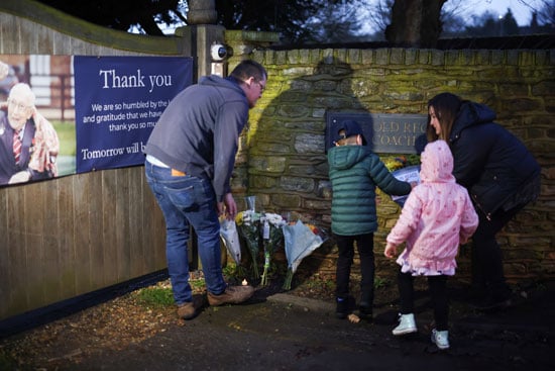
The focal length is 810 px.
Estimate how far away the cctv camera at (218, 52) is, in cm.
705.1
